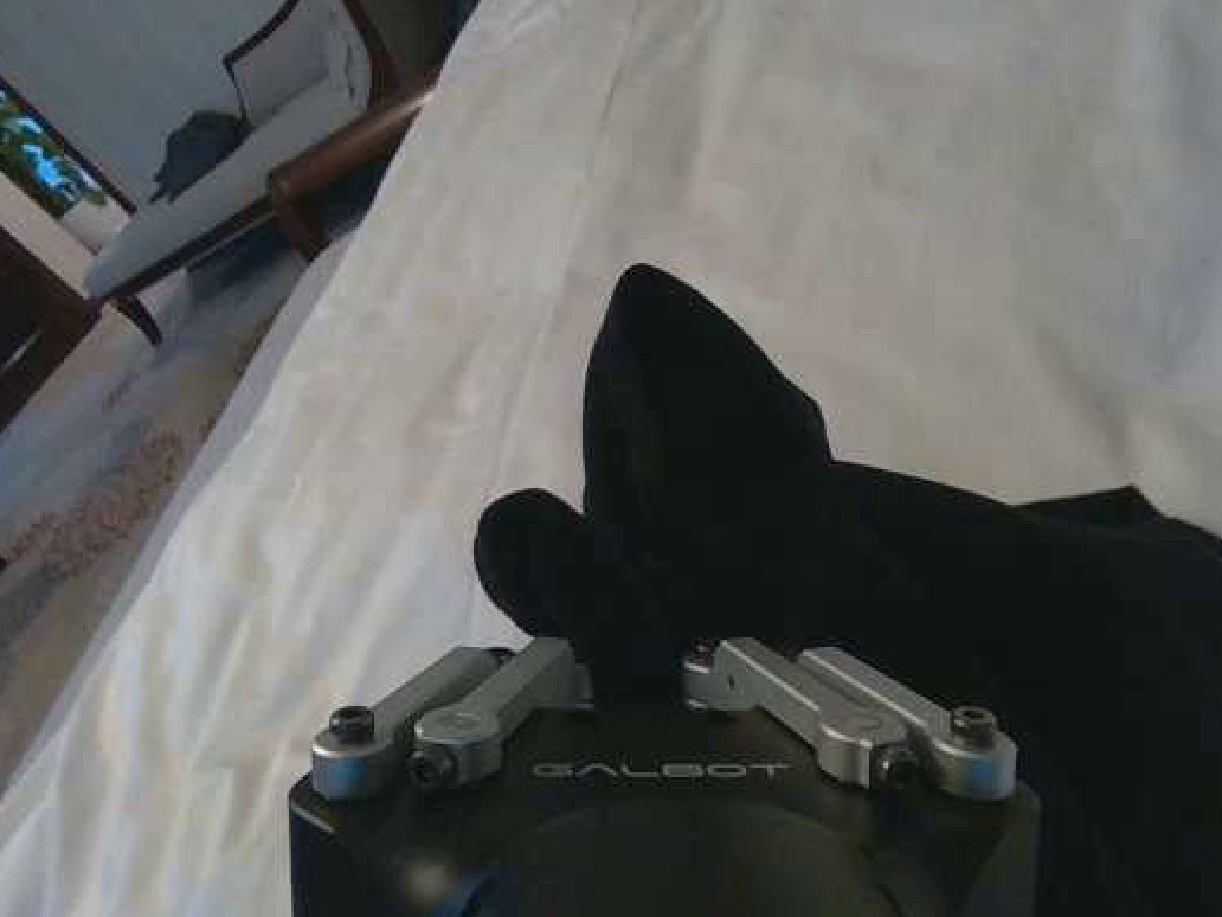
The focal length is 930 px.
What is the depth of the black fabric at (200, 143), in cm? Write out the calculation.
Physical size ~ 40.4 cm
Opposite edges: (155, 181), (231, 117)
Size in pixels = sqrt((231 - 155)**2 + (181 - 117)**2) = 99 px
Depth = focal length * physical size / size in pixels = 930 * 40.4 / 99 = 379.5 cm
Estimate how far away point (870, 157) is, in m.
0.527
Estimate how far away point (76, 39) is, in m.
3.700
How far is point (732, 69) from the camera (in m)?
0.720
